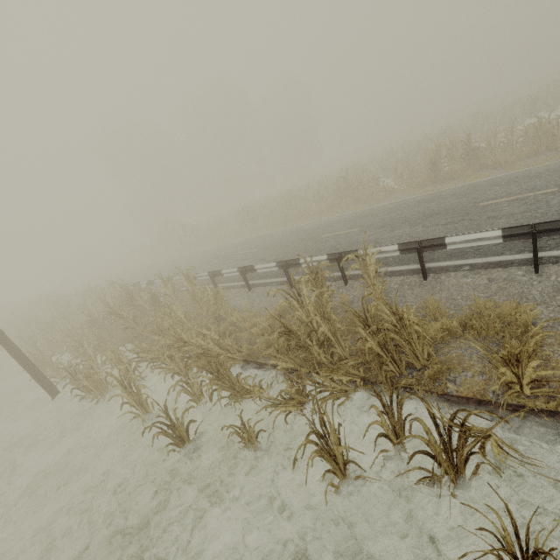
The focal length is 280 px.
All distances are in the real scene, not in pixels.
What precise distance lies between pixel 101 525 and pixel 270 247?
1157 cm

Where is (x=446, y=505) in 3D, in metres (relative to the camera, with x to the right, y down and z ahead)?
(2.09, 2.83, 3.52)

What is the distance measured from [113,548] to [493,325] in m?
7.15

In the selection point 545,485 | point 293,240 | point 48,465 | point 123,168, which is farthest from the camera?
point 123,168

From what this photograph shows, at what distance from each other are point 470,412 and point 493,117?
2565cm

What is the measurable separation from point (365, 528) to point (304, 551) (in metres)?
0.86

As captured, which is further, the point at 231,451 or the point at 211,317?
the point at 211,317

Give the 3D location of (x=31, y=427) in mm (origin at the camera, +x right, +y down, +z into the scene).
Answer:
(-8160, 4850, 9211)

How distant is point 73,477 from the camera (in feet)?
21.4

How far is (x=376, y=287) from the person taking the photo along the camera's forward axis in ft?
20.4

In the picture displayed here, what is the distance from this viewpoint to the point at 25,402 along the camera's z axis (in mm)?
11094

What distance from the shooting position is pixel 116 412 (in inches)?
322

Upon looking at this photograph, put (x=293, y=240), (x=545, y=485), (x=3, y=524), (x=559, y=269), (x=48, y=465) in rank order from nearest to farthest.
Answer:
(x=545, y=485)
(x=559, y=269)
(x=3, y=524)
(x=48, y=465)
(x=293, y=240)

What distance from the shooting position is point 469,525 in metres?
3.28

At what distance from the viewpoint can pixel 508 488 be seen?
3.40 m

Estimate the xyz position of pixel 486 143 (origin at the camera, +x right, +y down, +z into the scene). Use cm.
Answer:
(1013, -673, 1377)

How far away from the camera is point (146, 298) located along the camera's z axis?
11539mm

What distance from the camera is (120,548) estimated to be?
4.63 meters

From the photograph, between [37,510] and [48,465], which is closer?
[37,510]

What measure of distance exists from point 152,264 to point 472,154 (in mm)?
25634

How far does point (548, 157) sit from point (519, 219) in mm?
6603

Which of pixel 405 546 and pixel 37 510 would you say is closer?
pixel 405 546
